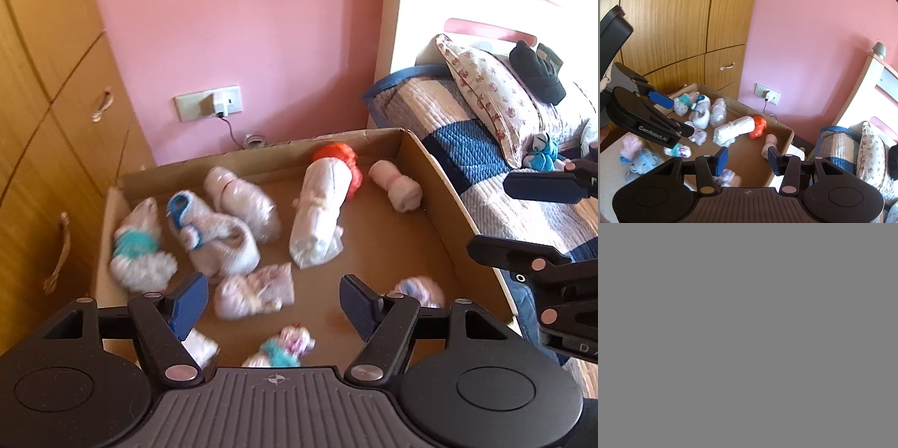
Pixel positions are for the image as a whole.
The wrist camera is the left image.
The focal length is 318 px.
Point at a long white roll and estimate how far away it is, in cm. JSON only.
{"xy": [320, 213], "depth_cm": 25.0}
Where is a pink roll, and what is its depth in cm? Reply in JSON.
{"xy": [397, 183], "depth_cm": 28.5}
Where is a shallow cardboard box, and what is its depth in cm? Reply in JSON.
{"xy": [424, 175], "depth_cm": 28.7}
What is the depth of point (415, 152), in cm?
29.4
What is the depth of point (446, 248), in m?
0.266
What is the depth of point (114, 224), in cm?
26.4
